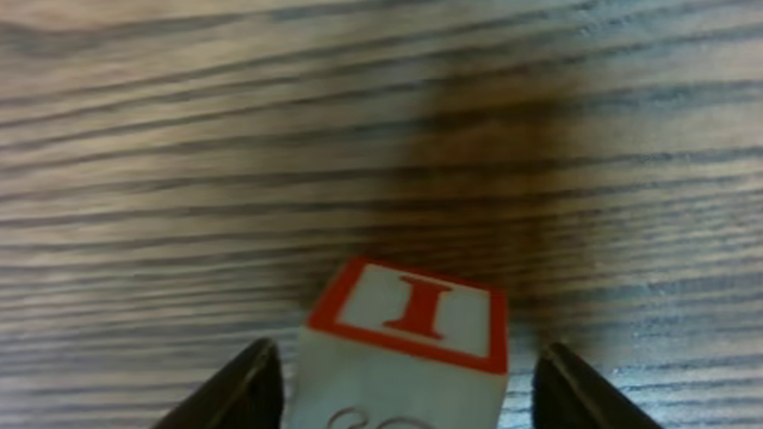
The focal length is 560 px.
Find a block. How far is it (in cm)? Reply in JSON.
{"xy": [403, 359], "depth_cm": 7.8}
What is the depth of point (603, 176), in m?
0.10
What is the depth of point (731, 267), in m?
0.10
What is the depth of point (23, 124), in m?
0.11
